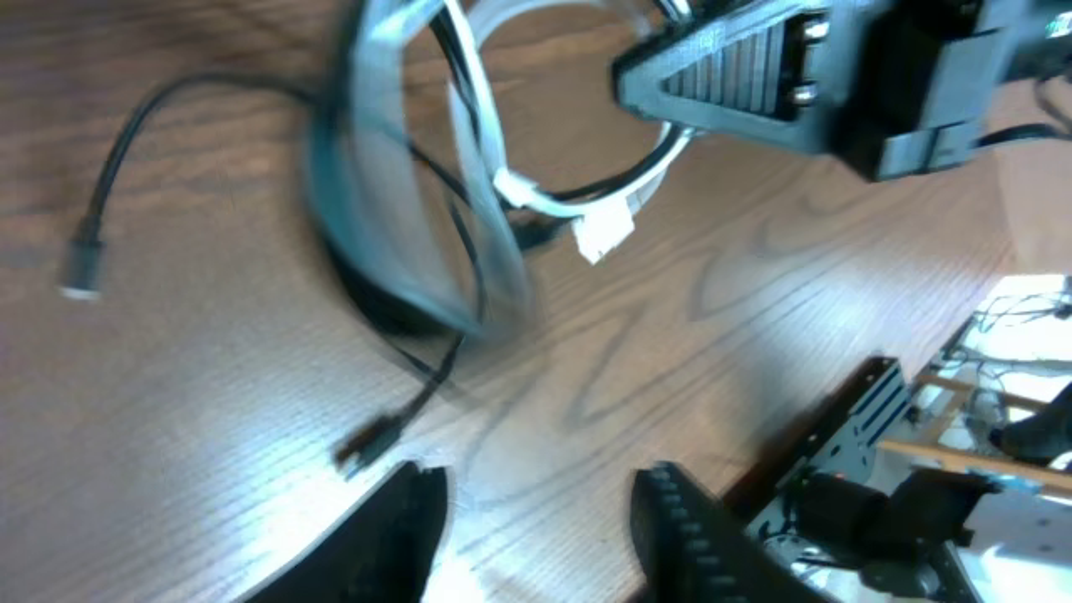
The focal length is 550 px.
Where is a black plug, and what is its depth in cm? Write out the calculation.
Pixel: (87, 245)
Edges: (78, 299), (87, 216)
Apparent span = √((87 − 78)² + (299 − 216)²) = 83 px
Actual span ≈ 3.9 cm
Depth = focal length × actual span ÷ apparent span = 550 × 3.9 ÷ 83 = 25.8 cm
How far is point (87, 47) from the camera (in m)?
0.252
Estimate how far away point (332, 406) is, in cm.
31.0
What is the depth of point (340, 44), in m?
0.307
